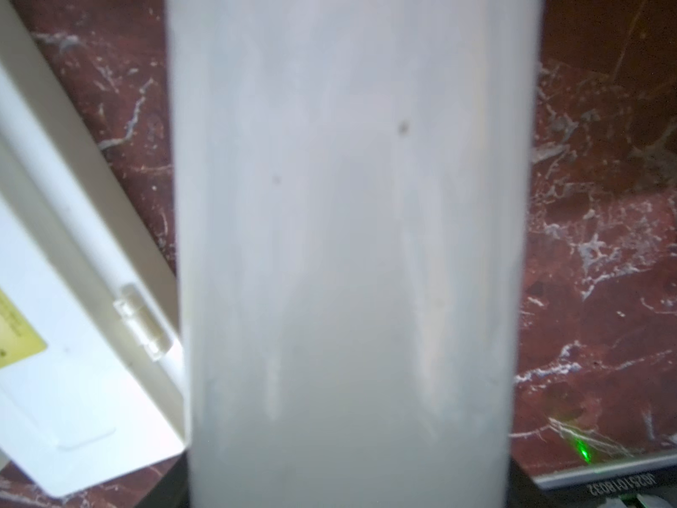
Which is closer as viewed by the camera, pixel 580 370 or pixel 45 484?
pixel 45 484

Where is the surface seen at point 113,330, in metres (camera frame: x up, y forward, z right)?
(-0.029, 0.118, -0.091)

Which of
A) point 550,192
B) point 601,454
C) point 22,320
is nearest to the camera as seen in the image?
point 22,320

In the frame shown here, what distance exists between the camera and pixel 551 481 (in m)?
0.197

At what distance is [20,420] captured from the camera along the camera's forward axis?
0.126 metres

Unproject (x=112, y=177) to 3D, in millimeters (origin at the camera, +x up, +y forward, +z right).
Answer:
(31, 125, -98)

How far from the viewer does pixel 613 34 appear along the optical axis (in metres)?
0.113

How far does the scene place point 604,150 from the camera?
0.127m

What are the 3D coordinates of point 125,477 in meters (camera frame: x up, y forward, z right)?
(-0.133, 0.186, -0.136)

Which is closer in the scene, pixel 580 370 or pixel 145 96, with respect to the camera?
pixel 145 96

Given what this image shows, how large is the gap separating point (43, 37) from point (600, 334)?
0.958 ft

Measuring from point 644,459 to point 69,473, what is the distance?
34.3 cm

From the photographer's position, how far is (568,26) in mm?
112

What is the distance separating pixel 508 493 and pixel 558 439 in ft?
0.532

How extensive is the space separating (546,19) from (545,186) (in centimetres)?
6.3

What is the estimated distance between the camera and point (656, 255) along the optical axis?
145 mm

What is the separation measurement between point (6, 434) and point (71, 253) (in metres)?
0.087

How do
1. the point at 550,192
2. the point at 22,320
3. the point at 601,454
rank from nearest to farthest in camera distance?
the point at 22,320
the point at 550,192
the point at 601,454

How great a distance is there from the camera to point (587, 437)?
18.6 centimetres

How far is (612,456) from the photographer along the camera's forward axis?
19.2cm

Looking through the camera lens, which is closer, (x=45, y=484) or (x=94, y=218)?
(x=94, y=218)

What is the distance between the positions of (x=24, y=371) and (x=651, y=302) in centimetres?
30.3

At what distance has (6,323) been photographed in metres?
0.112
